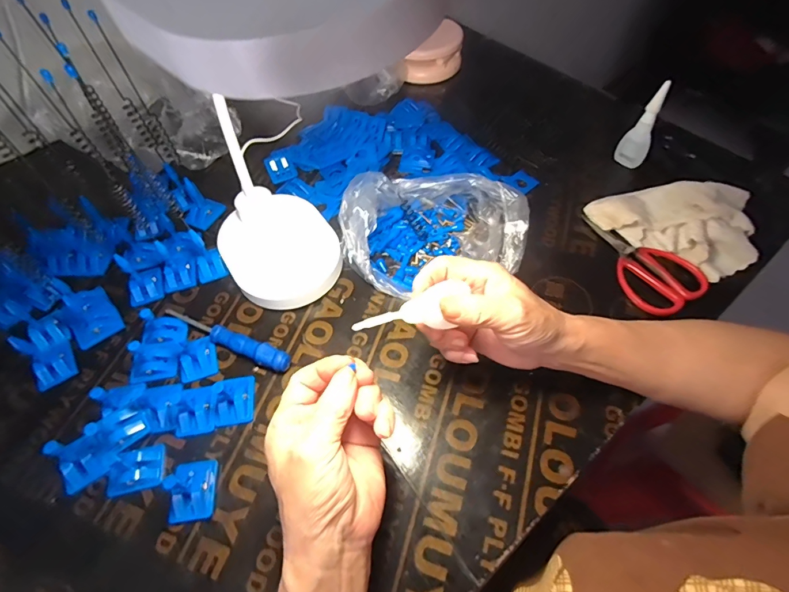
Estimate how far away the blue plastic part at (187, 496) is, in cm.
33.5
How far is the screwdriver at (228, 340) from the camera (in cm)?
41.4
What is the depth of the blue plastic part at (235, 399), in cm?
37.7
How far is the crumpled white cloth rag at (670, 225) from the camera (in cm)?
46.4
